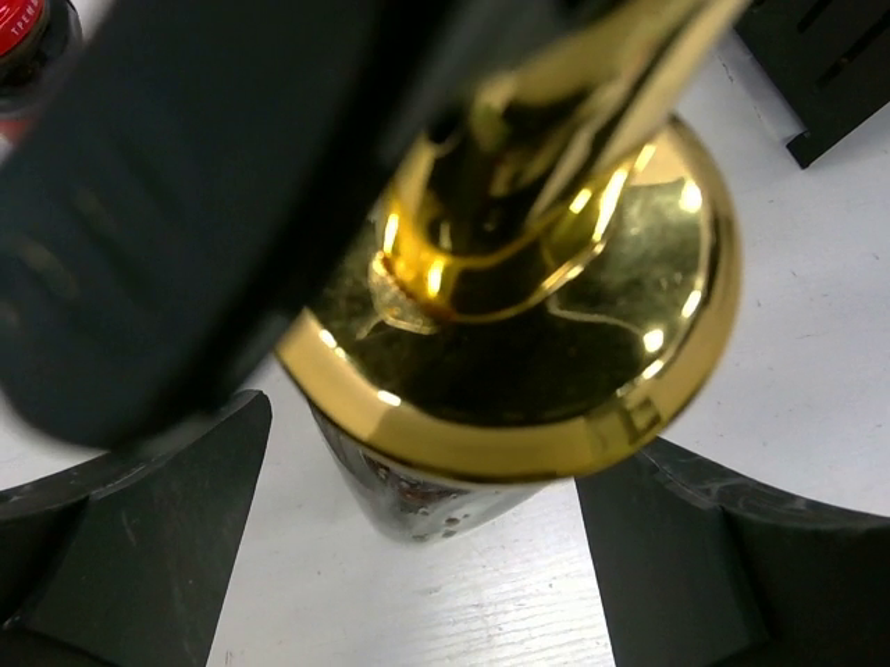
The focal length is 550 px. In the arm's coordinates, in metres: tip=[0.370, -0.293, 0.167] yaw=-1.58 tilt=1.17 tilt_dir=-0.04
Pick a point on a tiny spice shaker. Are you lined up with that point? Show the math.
Tiny spice shaker: at (42, 35)
Spot straight below the gripper: (410, 448)
Offset right in the picture ≈ -0.145 m
Offset up in the picture ≈ 0.147 m
Picture right, in the arm's axes = (cos(yaw), sin(yaw)) = (cos(-1.58), sin(-1.58)) = (-0.009, -1.000)
Picture up, in the arm's axes = (-sin(yaw), cos(yaw)) = (1.000, -0.009)
Move = offset right × picture right + offset up × picture up = -0.145 × (-0.009, -1.000) + 0.147 × (1.000, -0.009) = (0.148, 0.144) m
New position = tip + move = (0.370, -0.293) + (0.148, 0.144) = (0.518, -0.149) m
Length of the move = √(0.148² + 0.144²) = 0.206 m
Lined up (within 0.02 m)? 0.206 ≥ 0.02, so no
